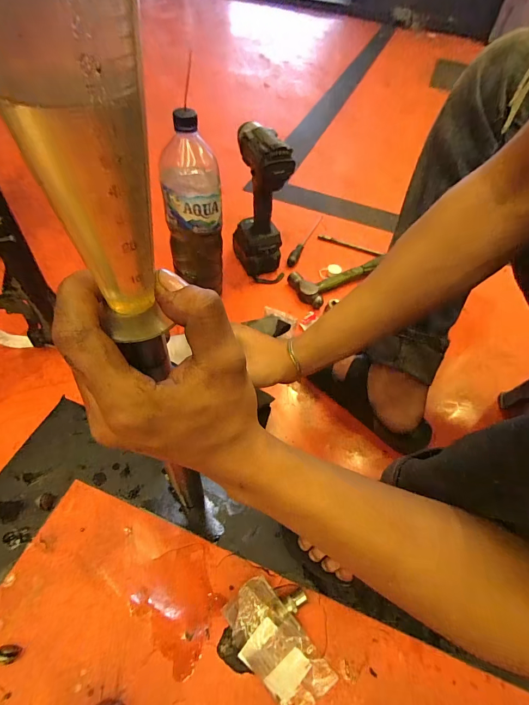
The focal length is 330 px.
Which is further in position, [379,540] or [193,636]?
[193,636]

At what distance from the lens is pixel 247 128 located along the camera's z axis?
2.017 ft

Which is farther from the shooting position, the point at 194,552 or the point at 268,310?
the point at 268,310

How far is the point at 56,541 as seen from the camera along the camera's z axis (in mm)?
404

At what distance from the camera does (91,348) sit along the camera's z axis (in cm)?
13.9

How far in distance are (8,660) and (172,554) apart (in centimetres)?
19.3

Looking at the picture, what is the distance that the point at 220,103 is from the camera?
148.2 centimetres

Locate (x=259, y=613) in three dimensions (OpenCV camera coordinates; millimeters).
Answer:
(-7, 306, 360)

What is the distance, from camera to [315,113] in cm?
152.0

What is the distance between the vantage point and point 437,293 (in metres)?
0.329

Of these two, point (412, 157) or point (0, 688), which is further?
point (412, 157)

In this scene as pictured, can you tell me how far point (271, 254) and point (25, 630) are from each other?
716 millimetres

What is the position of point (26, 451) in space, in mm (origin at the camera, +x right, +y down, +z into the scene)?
(-360, 153, 476)

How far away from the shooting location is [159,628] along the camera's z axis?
1.188ft

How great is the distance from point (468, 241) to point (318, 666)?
465 millimetres

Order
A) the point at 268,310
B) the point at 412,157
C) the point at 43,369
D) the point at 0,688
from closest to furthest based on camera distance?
the point at 0,688 → the point at 43,369 → the point at 268,310 → the point at 412,157

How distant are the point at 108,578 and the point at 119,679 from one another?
10.3 centimetres

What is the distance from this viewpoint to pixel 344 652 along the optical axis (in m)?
0.362

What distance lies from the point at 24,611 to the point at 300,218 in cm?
94.6

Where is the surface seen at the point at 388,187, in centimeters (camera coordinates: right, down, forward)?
(39.0, -51.6, 113.7)

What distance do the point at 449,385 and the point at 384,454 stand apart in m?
0.210

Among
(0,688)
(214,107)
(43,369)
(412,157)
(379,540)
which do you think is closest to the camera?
(379,540)

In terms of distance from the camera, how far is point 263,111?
1481 millimetres
